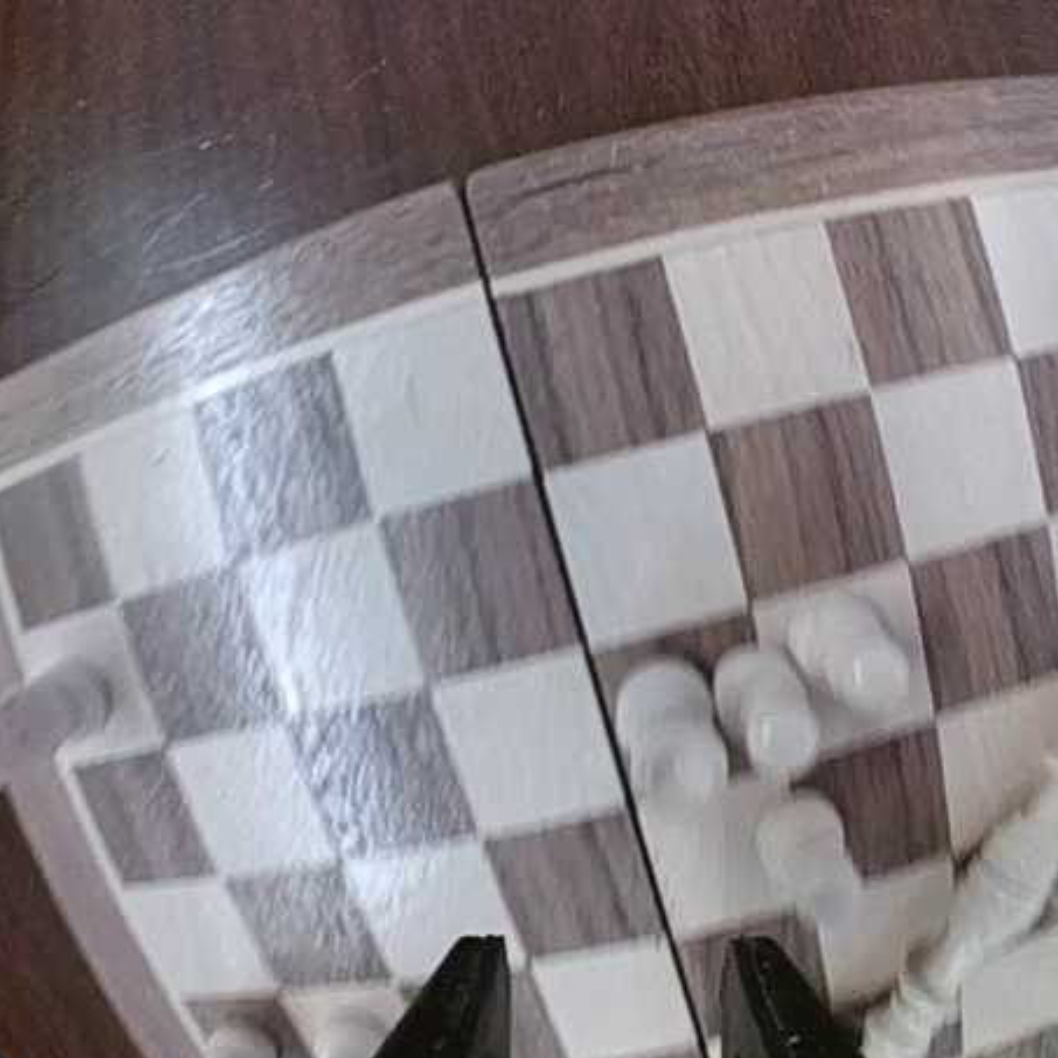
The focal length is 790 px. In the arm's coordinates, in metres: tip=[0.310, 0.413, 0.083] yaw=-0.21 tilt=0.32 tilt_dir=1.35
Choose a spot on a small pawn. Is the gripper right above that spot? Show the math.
Small pawn: pixel (671, 741)
Where the gripper would land: (614, 828)
Error right in the image ≈ 0.010 m
Error up in the image ≈ 0.020 m
Image right, in the arm's axes = (cos(yaw), sin(yaw)) = (cos(-0.21), sin(-0.21)) = (0.978, -0.208)
Image up, in the arm's axes = (-sin(yaw), cos(yaw)) = (0.208, 0.978)
Move = error right * image right + error up * image up = 0.010 * (0.978, -0.208) + 0.020 * (0.208, 0.978) = (0.014, 0.017) m
Goal = tip + move = (0.310, 0.413) + (0.014, 0.017) = (0.324, 0.430) m
Distance to move = sqrt(0.014^2 + 0.017^2) = 0.022 m
Lined up (within 0.02 m)? 0.022 >= 0.02, so no
